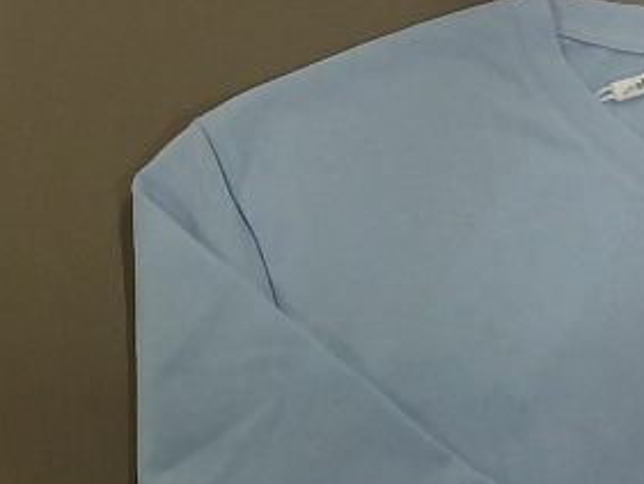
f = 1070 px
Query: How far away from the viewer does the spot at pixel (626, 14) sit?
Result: roughly 465 mm
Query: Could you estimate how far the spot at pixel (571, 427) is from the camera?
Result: roughly 395 mm
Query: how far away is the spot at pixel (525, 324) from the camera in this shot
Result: roughly 409 mm
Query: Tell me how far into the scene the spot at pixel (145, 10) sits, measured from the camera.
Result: roughly 448 mm
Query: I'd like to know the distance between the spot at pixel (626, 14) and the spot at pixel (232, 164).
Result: roughly 185 mm
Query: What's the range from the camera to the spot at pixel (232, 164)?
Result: roughly 423 mm
